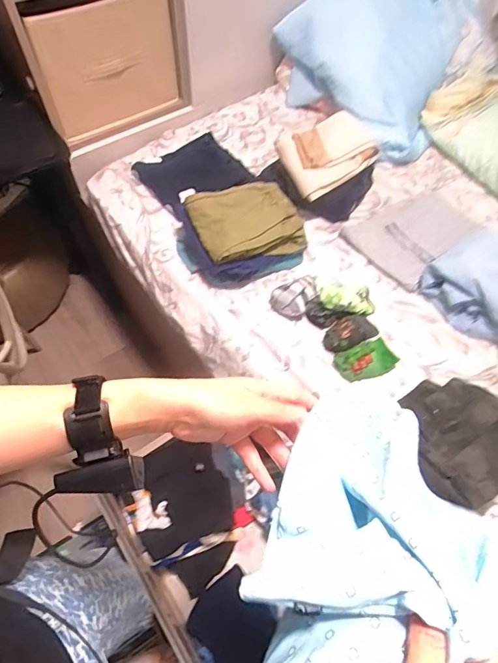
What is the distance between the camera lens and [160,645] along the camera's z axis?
3.862ft

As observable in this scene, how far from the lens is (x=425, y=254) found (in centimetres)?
106.2

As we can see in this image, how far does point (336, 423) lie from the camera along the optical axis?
16.35 inches

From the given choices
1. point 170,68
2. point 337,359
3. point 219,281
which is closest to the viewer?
point 337,359

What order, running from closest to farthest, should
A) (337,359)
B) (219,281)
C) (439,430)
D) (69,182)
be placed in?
(439,430) < (337,359) < (219,281) < (69,182)

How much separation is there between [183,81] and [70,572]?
126.5 cm

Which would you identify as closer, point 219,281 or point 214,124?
point 219,281

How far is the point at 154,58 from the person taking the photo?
1.200 meters

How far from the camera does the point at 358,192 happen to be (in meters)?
1.128

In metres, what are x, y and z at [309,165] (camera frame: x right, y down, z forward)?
(0.144, -0.393, 1.040)

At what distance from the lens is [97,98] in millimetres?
1185

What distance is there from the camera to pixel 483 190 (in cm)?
121.3

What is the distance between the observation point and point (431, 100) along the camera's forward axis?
127.7cm

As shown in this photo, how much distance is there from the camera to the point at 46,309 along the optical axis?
1.657 metres

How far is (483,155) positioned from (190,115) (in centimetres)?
85.1

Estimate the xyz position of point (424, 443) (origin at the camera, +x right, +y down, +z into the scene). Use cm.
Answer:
(30.1, 19.2, 75.6)

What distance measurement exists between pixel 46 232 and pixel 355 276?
1.313 meters

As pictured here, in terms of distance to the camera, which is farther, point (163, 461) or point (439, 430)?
point (163, 461)

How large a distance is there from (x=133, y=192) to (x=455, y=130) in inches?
37.39

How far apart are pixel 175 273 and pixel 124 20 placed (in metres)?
0.640

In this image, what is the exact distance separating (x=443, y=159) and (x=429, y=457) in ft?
3.063

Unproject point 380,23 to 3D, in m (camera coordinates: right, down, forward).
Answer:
(0.368, -0.866, 1.234)

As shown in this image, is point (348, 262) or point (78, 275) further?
point (78, 275)
